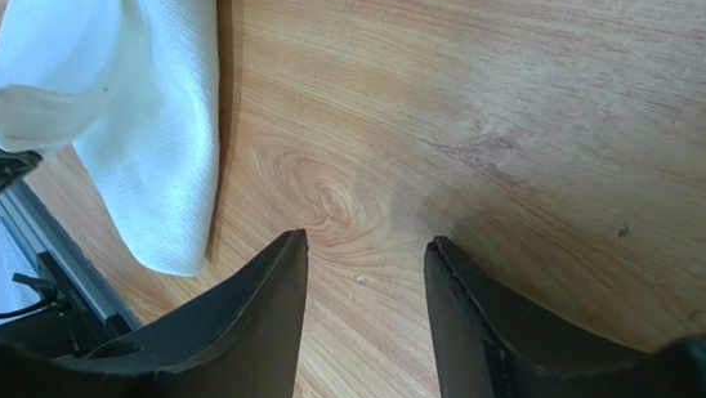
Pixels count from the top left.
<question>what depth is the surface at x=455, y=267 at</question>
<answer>Roughly 12 cm.</answer>
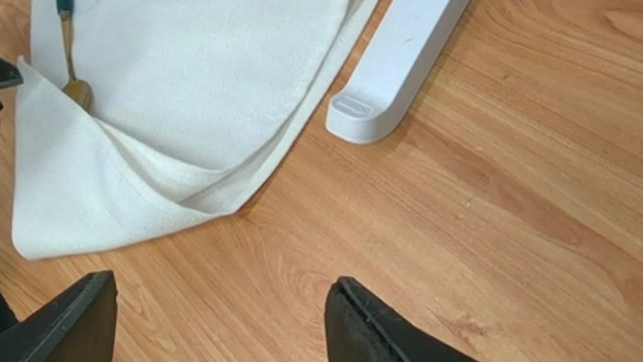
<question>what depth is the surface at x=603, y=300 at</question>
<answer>Roughly 29 cm.</answer>
